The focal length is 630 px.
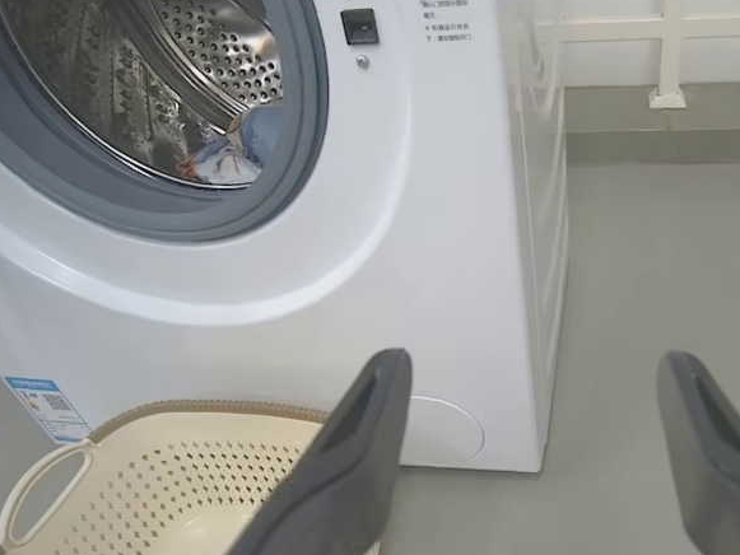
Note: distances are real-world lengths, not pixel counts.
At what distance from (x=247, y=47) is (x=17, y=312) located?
347 mm

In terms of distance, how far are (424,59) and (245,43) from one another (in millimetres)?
398

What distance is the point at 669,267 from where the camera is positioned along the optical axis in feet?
2.576

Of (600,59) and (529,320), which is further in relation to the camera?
(600,59)

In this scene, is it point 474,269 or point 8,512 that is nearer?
point 474,269

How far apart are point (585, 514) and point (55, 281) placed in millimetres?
513

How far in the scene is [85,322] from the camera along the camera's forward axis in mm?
631

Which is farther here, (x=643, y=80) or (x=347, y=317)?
(x=643, y=80)

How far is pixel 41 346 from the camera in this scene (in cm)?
67.4

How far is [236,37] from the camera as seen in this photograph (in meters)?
0.718

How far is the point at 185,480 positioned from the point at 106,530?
7.5 centimetres

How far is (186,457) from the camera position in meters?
0.651

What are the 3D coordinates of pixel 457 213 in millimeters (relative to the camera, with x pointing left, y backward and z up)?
(-60, -433, 45)

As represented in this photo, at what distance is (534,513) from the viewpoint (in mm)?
561

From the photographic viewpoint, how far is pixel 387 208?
0.459 meters

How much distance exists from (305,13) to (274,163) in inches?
4.47

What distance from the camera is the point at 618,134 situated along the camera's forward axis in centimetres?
99.4

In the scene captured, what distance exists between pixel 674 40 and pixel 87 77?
2.796 ft

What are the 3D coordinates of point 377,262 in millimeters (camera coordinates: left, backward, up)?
(-5, -483, 11)

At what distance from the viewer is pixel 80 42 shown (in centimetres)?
67.9

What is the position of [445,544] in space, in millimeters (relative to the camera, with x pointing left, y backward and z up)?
(-66, -564, -241)

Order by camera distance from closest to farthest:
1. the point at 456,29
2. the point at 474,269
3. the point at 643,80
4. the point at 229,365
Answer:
1. the point at 456,29
2. the point at 474,269
3. the point at 229,365
4. the point at 643,80

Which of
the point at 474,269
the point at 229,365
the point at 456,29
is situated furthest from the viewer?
the point at 229,365
